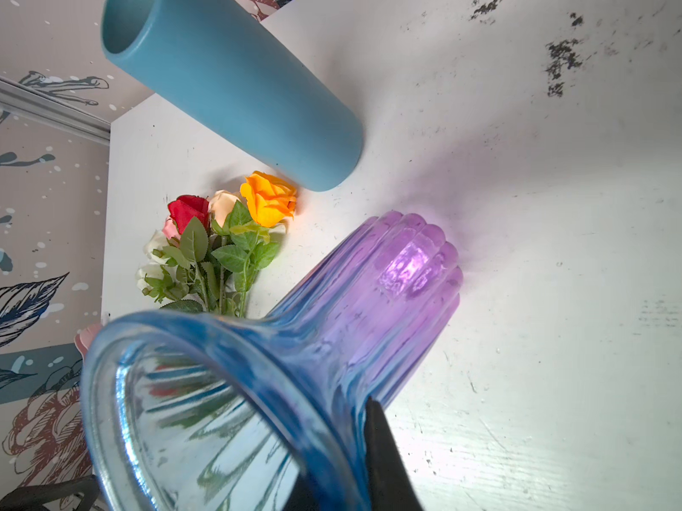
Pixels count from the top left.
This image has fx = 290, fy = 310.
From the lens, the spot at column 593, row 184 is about 219 mm away.
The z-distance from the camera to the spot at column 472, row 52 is 273 mm.
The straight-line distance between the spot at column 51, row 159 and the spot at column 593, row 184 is 931 mm.
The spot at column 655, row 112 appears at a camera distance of 203 mm.
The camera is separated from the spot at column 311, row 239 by 360 mm.
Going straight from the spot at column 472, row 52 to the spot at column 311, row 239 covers 251 mm.
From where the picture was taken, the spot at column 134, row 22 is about 190 mm away.
